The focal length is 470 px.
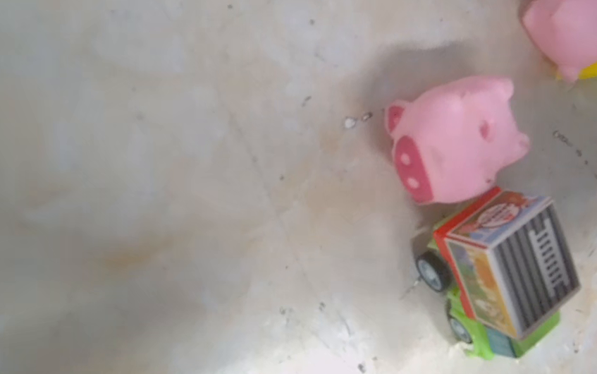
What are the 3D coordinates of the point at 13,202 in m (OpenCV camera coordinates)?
(-0.067, 0.003, 0.115)

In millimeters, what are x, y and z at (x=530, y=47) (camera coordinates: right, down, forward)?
(81, -45, 161)

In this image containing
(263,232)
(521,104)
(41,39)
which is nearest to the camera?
(41,39)

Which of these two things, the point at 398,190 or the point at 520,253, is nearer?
the point at 520,253

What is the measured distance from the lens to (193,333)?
0.431 ft

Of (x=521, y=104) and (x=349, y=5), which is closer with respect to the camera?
(x=349, y=5)

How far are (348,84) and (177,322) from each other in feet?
0.260

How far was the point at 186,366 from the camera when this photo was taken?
13.1 centimetres

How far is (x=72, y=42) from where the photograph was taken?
116 millimetres

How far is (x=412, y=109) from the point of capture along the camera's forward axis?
12.6cm

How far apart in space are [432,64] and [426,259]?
0.058 meters

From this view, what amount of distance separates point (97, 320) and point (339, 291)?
2.64 inches

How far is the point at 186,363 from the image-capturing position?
0.131 metres

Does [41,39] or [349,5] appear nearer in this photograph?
[41,39]

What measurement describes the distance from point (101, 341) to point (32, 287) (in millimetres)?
21

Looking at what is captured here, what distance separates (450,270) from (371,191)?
3.3cm

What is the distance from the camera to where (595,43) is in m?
0.137

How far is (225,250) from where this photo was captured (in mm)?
132

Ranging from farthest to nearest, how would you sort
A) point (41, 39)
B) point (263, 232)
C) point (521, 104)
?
point (521, 104) → point (263, 232) → point (41, 39)

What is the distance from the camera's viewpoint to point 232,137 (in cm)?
13.0

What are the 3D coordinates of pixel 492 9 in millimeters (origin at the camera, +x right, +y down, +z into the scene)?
(65, -56, 155)

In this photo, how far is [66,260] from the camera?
0.392 ft

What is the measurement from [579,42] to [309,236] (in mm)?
98
